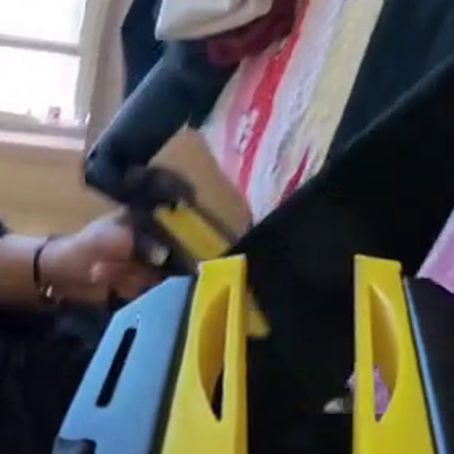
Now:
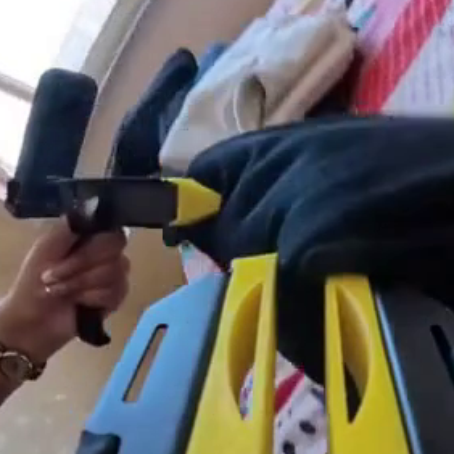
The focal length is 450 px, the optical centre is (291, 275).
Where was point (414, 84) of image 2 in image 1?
out of view
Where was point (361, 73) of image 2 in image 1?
out of view
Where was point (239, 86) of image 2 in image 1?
out of view
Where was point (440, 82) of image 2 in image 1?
out of view
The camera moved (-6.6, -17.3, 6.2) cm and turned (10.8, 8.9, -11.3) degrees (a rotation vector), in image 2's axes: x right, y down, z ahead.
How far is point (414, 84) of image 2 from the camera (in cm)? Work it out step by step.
In image 1: out of view, so can't triangulate
Estimated depth: about 57.4 cm
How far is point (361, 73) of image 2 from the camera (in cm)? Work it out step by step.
In image 1: out of view, so can't triangulate
Estimated depth: about 68.4 cm
